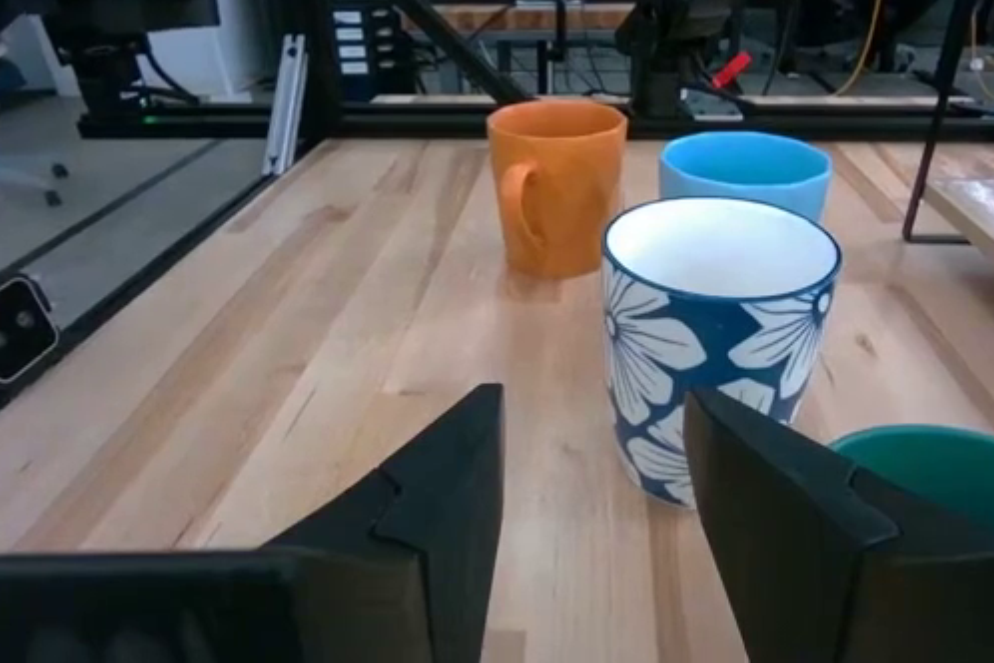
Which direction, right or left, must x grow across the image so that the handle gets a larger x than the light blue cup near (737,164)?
Left
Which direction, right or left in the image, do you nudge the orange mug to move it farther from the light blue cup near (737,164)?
Left
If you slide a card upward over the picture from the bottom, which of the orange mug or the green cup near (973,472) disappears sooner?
The green cup
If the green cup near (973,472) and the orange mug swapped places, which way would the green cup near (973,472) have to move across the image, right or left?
Left
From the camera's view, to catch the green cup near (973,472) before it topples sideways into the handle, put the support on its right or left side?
Left
